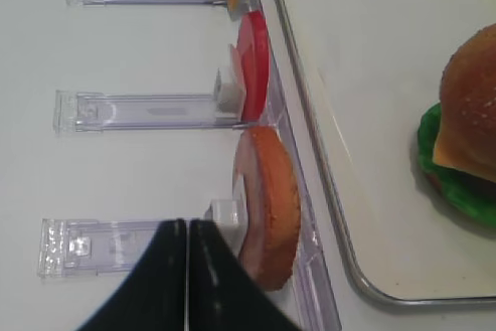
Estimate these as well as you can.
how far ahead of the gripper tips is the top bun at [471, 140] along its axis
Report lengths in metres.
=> ~0.171 metres
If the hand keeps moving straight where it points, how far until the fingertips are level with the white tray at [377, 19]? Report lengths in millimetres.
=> ~367 millimetres
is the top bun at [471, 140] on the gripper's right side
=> Yes
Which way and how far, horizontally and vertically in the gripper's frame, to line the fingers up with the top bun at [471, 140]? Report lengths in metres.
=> Right: 0.173 metres and down: 0.048 metres
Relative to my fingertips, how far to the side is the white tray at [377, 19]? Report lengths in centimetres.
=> Right: 18.4 centimetres
